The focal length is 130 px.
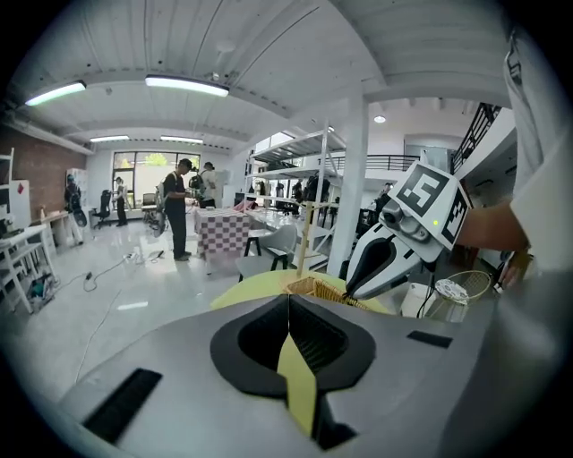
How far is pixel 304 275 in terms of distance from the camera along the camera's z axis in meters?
0.633

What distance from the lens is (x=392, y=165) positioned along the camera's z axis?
5556 millimetres

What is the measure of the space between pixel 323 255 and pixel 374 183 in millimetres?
6923

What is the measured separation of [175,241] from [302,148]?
2.470 m

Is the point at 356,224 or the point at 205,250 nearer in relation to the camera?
the point at 205,250

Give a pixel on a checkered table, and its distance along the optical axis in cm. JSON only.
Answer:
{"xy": [222, 235], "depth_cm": 160.1}

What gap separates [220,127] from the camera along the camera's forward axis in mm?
3036

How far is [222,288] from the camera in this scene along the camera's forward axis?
56.12 inches

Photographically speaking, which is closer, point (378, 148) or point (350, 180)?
point (350, 180)

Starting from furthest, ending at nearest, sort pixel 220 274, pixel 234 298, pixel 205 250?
pixel 220 274 > pixel 205 250 > pixel 234 298

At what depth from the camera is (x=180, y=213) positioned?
168.7 cm

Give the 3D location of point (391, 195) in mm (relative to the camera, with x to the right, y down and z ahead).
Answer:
(142, -43, 153)

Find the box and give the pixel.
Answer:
(316,289)

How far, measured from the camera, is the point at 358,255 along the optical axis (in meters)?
0.188

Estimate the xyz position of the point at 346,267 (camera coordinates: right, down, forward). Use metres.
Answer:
(0.824, 0.548, 1.719)

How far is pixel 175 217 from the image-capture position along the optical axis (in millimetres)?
1645

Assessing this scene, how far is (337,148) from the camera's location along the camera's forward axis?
1788 mm

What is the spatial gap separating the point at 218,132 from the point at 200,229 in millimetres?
3330

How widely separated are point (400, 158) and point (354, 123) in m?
6.642
